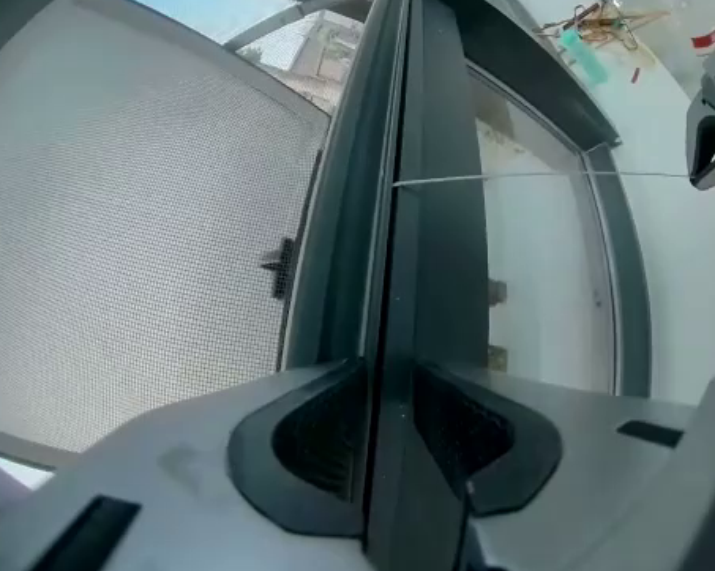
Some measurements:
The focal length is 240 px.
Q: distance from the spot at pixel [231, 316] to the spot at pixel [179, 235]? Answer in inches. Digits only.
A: 6.4
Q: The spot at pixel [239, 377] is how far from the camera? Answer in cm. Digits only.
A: 41.6
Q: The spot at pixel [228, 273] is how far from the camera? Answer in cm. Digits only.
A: 40.6
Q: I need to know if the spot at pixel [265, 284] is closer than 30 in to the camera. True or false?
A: true
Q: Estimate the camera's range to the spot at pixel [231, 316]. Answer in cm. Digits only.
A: 40.9
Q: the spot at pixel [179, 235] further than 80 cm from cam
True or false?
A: false
